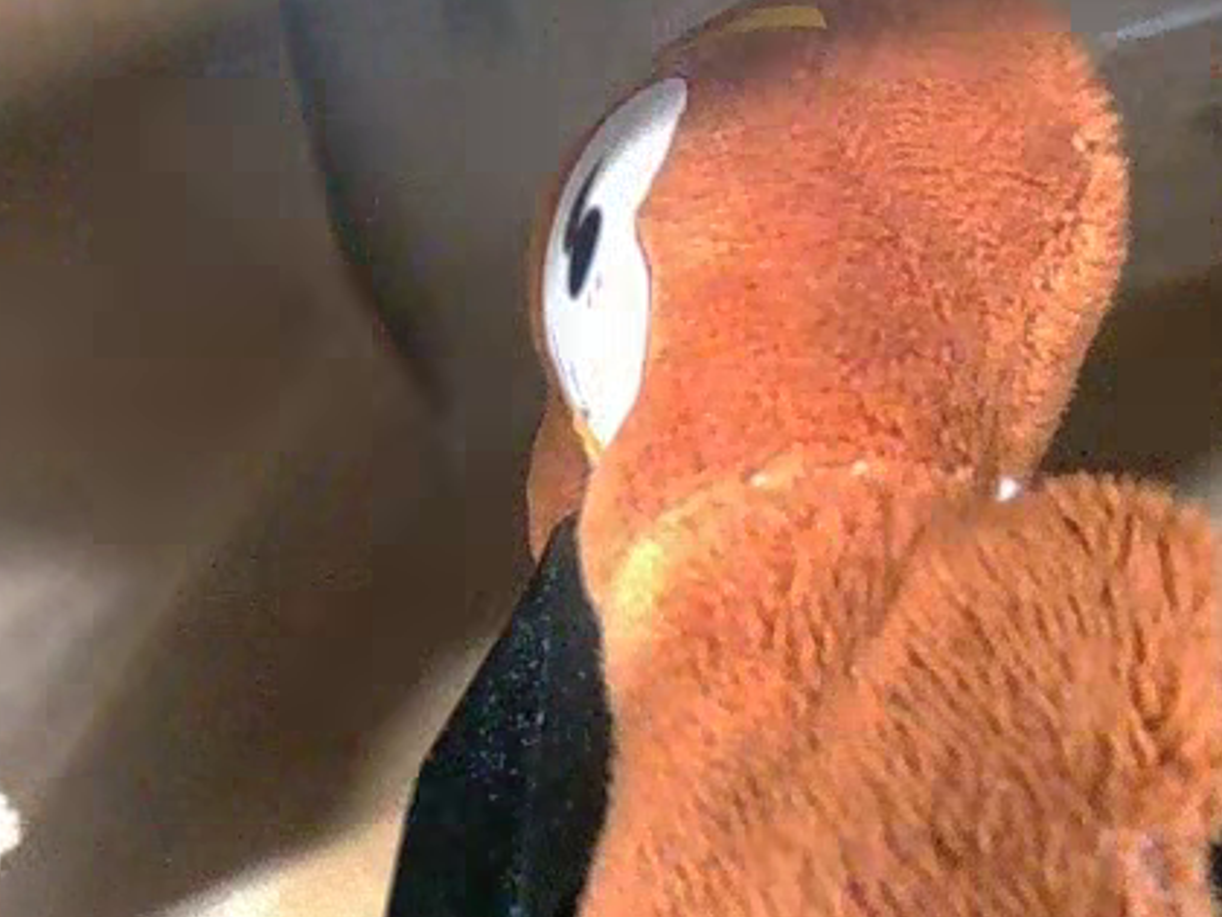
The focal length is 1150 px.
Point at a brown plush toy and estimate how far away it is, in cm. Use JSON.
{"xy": [926, 761], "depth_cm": 5.4}
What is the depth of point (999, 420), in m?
0.064
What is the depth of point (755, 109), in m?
0.085
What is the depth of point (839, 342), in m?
0.064
